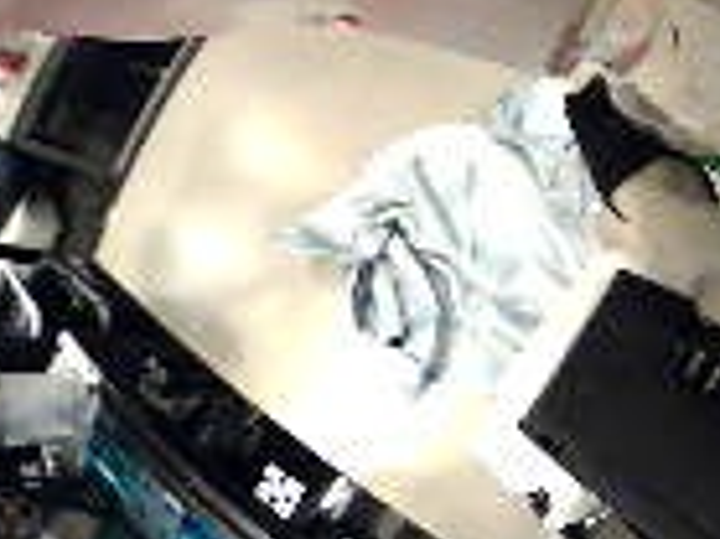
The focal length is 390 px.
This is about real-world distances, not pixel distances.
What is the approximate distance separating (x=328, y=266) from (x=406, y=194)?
0.434 feet

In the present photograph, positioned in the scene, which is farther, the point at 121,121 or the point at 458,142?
the point at 121,121

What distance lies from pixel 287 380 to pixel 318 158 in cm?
26.7

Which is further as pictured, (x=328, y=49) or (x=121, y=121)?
(x=121, y=121)

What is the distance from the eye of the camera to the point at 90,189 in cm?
172.0

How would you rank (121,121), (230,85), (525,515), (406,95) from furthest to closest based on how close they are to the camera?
(121,121)
(230,85)
(406,95)
(525,515)

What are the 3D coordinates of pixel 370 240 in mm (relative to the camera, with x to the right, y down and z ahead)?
(9, -27, 362)

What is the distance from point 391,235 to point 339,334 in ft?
0.413

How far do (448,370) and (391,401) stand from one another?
0.228 ft

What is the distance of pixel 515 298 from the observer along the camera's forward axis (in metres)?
0.346

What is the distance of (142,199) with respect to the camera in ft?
1.961

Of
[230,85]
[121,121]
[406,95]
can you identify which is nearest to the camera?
[406,95]

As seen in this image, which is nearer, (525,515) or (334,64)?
(525,515)

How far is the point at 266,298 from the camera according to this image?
0.467 meters

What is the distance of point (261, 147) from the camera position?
1.703 feet

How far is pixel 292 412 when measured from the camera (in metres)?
0.424

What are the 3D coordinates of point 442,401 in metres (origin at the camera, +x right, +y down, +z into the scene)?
(0.082, 0.131, 0.370)

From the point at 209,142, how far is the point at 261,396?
1.213 feet

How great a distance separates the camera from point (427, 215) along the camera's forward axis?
13.61 inches

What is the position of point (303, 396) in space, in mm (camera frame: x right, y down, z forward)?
(-66, 140, 423)

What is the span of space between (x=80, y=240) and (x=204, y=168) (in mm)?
1569

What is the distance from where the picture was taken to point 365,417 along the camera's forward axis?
393 millimetres

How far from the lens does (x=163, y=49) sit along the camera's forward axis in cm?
180.9
